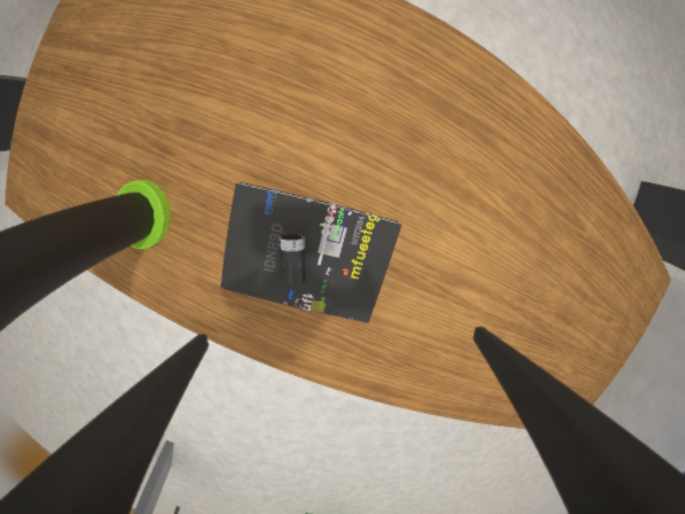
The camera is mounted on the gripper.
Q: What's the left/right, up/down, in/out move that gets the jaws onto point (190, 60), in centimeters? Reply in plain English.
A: 18.2 centimetres to the left, 21.2 centimetres up and 23.6 centimetres forward in the hand's frame.
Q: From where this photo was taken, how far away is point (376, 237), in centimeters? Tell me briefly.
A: Roughly 32.0 centimetres from the viewpoint.
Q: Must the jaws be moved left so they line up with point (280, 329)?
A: Yes.
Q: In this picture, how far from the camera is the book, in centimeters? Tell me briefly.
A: Somewhere near 32.3 centimetres.
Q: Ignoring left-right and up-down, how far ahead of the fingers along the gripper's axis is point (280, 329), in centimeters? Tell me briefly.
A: Looks like 24.4 centimetres.
